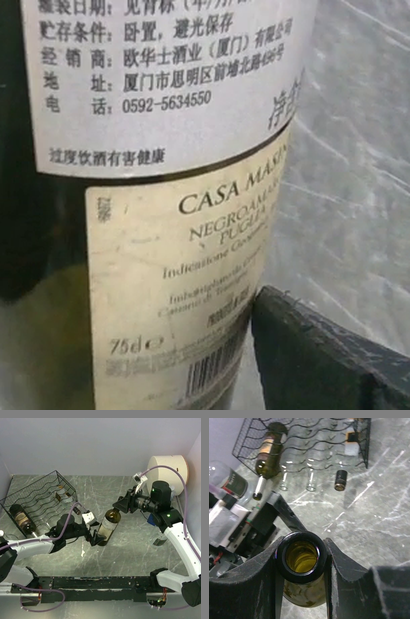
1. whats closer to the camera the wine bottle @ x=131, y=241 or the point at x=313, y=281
the wine bottle @ x=131, y=241
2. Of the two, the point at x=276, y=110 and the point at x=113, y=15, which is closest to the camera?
the point at x=113, y=15
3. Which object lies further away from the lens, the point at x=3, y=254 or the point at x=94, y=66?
the point at x=3, y=254
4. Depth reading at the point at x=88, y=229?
9.0 centimetres
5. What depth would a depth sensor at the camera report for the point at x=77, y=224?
8.9 centimetres
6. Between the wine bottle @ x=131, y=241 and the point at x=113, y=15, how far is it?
3.6 centimetres
